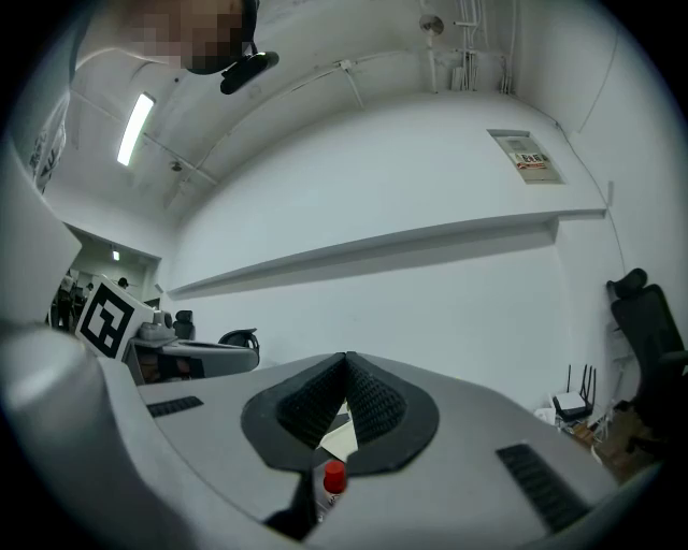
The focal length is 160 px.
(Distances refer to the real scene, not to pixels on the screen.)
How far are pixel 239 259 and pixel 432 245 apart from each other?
57.24 inches

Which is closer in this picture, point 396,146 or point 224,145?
point 396,146

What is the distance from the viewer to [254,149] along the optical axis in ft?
5.343

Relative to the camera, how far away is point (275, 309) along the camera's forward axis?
1.159 m

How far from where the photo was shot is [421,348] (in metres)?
0.771

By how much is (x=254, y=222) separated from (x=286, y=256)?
57.1cm

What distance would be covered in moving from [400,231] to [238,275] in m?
1.436

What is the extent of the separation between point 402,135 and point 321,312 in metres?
1.391

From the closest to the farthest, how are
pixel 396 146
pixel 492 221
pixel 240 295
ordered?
pixel 492 221 → pixel 396 146 → pixel 240 295

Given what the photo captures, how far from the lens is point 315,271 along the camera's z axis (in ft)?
3.625

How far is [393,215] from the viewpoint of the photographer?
828 mm

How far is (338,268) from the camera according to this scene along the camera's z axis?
1.050 metres

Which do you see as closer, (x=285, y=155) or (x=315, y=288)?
(x=315, y=288)

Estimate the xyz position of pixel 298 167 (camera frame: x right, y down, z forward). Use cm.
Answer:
(-41.5, -93.9, 124.9)

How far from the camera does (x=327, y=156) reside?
115.0cm

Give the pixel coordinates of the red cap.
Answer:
(334, 477)

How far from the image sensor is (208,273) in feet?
4.658

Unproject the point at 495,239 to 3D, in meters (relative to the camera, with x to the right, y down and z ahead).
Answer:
(0.876, -0.203, 0.742)
